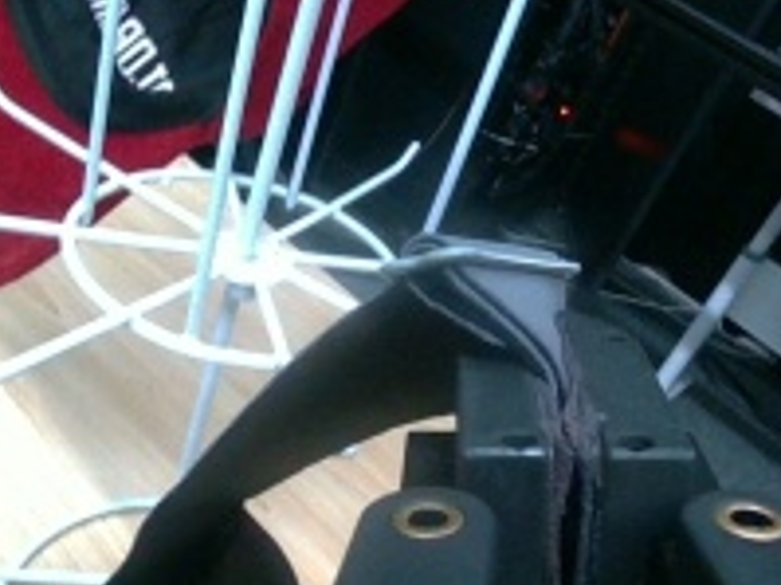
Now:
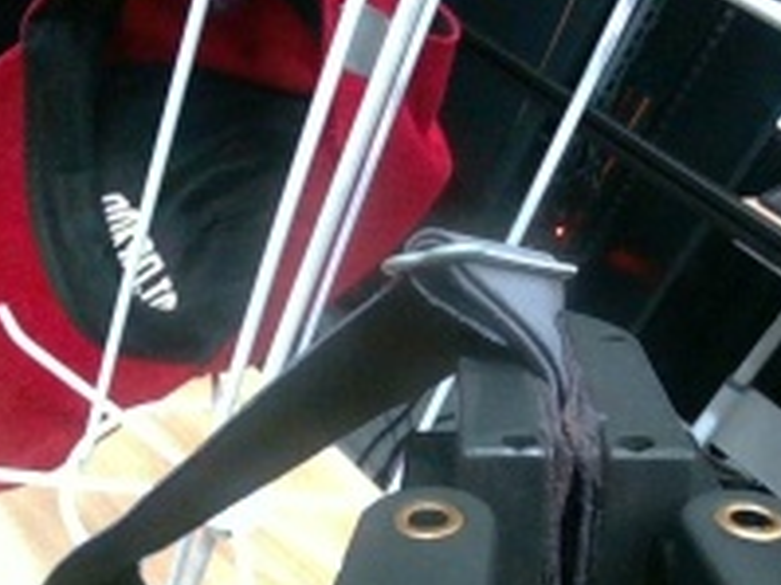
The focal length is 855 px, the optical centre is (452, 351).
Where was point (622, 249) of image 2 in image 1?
[629, 128]
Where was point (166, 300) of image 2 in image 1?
[164, 86]
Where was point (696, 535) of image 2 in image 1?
on the gripper
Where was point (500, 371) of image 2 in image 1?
on the gripper
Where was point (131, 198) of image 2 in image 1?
out of view
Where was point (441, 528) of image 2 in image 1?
on the gripper
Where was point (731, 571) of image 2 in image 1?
on the gripper
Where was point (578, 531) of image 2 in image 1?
on the gripper
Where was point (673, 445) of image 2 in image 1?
on the gripper
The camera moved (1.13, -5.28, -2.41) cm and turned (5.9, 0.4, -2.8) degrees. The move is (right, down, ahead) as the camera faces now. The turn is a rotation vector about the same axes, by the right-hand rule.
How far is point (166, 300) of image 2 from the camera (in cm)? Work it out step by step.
Same point in image 1: (164, 86)
Lens distortion: small
With the camera's turn undone = (164, 86) rotated by (-5.9, -0.4, 2.8) degrees = (176, 166)
Disparity in y = 166 - 300 = -134 px
Pixels from centre = 166 - 351 = -185 px
Depth = (focal length * move down - pixels from centre * move ahead) / disparity = (855 * (-5.28) - (-185) * (-2.41)) / (-134) = (-4514.4 - 445.85) / (-134) = -4960.25 / (-134) = 37.0 cm
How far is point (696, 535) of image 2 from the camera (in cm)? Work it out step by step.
Same point in image 1: it moves with the camera, so can't triangulate
Depth by eye: about 7.1 cm
